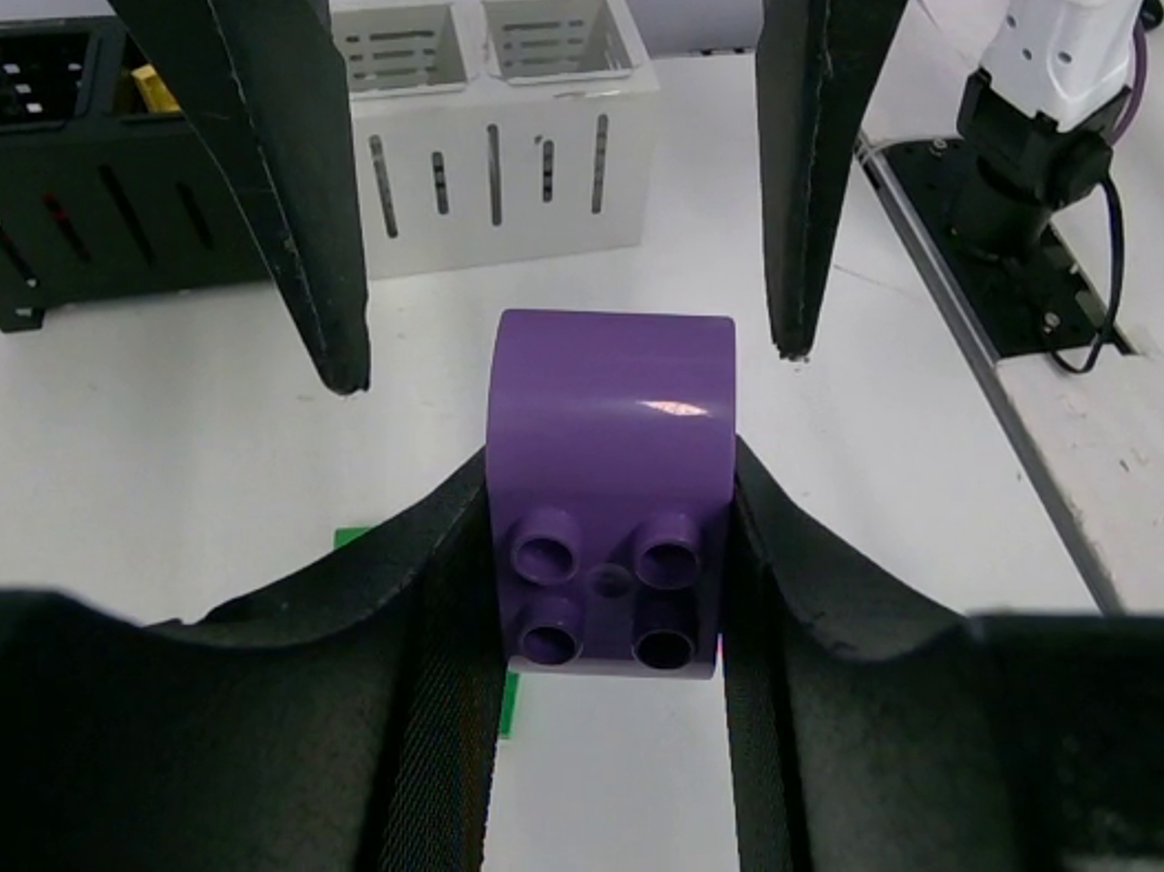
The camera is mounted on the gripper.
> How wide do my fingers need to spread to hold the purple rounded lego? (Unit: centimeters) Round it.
about 3cm
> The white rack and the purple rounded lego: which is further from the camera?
the white rack
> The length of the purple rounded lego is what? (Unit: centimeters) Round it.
about 5cm
